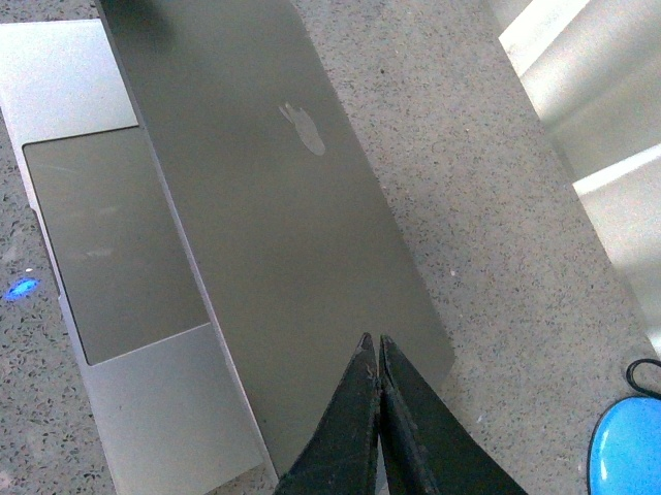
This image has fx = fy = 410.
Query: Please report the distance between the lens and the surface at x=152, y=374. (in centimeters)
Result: 22.0 cm
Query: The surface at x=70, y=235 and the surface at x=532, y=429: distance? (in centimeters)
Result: 33.1 cm
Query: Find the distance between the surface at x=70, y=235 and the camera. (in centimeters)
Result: 22.6 cm
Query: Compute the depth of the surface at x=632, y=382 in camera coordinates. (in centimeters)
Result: 33.3 cm
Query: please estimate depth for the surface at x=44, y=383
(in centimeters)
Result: 20.9 cm
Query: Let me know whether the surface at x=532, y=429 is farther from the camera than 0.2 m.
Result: yes
